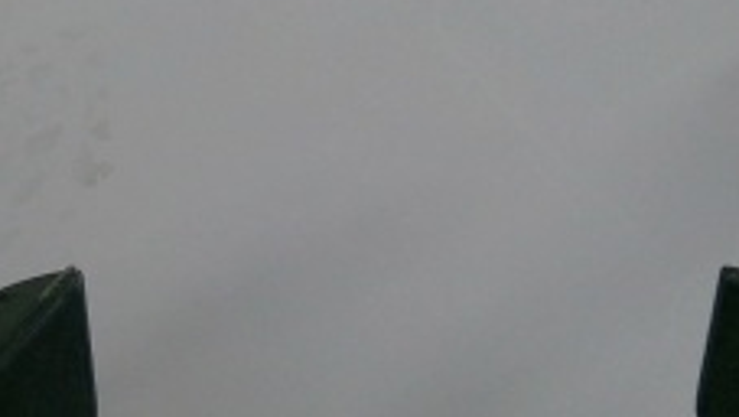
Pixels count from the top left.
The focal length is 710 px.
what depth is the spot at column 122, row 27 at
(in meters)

approximately 0.293 m

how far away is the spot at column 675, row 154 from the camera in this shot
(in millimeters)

approximately 228 mm

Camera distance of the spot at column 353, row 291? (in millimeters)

approximately 194 mm

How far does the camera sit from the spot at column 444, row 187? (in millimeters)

approximately 221 mm

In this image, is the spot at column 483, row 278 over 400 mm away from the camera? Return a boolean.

false

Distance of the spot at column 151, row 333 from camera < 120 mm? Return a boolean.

false

